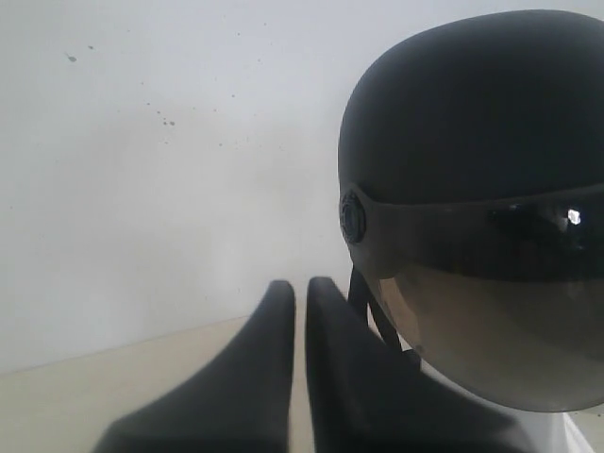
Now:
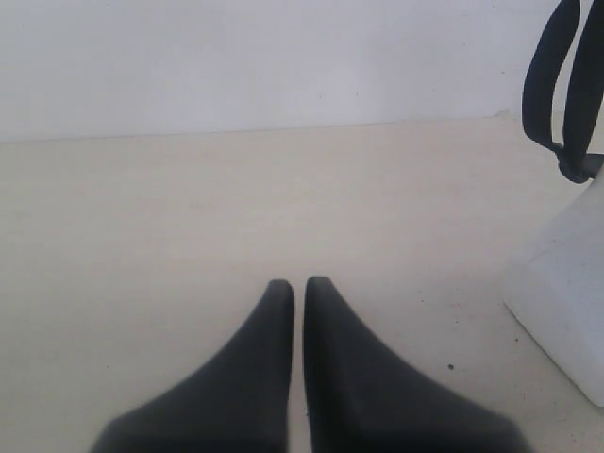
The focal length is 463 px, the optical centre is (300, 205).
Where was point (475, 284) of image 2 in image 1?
out of view
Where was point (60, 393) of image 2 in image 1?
out of view
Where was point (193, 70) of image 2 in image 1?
[85, 306]
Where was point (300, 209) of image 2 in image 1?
hidden
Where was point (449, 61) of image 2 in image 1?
[315, 262]
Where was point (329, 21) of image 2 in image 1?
[209, 246]
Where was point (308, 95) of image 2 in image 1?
[198, 309]
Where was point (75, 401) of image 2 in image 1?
out of view
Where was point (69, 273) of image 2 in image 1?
out of view
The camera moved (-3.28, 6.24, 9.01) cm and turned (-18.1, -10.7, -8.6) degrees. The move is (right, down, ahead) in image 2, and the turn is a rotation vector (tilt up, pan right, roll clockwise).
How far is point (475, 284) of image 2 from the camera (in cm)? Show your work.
In image 1: out of view, so can't triangulate
Depth by eye ≈ 37.7 cm
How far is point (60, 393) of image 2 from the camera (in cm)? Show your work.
In image 1: out of view, so can't triangulate
Depth by eye ≈ 31.2 cm
